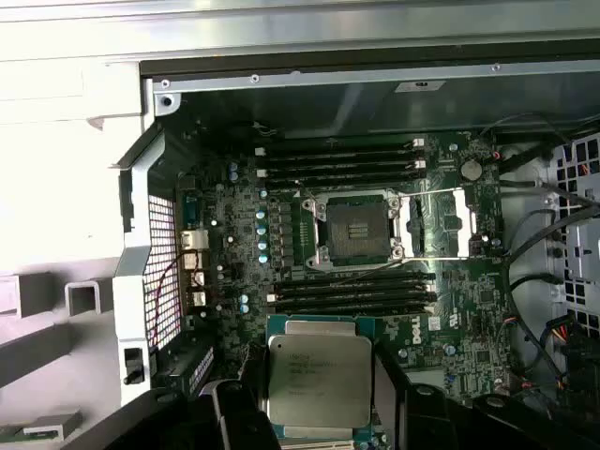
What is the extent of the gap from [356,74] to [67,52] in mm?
328

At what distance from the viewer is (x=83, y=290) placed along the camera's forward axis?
0.33 m

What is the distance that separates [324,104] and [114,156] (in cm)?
14.6

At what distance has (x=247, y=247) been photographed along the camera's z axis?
0.35 metres

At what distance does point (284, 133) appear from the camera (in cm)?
34.5

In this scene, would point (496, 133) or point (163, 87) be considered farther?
point (496, 133)

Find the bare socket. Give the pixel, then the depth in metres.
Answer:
[357,226], 0.353 metres

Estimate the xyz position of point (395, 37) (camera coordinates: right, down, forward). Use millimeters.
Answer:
(101, -203, 385)

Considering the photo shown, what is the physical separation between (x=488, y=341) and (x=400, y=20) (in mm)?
338

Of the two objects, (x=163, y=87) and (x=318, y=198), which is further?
(x=318, y=198)

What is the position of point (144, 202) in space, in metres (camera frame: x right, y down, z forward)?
(-0.091, -0.017, 0.219)

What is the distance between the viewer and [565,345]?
310mm

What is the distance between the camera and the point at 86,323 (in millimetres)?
358

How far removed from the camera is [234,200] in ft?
1.16

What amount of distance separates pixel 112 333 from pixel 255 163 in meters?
0.21

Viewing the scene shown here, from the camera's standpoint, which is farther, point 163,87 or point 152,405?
point 163,87

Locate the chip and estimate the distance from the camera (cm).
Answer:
(318, 379), 15.1 cm

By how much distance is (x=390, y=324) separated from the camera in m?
0.36

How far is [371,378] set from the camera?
5.88 inches
